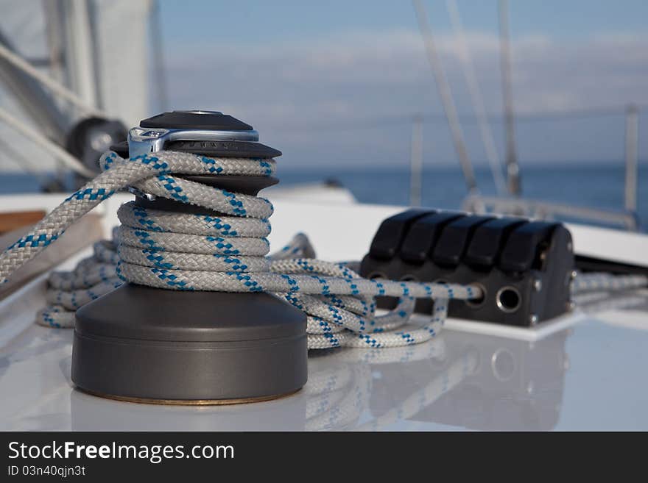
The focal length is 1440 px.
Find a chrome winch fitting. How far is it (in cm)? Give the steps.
Position in the image: (191, 320)
Opposite edges: (184, 403), (204, 112)
Size in the image = √((204 − 184)² + (403 − 112)²) = 292 px
Physical size ≈ 16.5 cm
Depth = focal length × physical size ÷ size in the image = 1440 × 16.5 ÷ 292 = 81.4 cm
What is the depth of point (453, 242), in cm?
111.9
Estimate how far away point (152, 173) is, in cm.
80.5
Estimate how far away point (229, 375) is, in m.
0.80
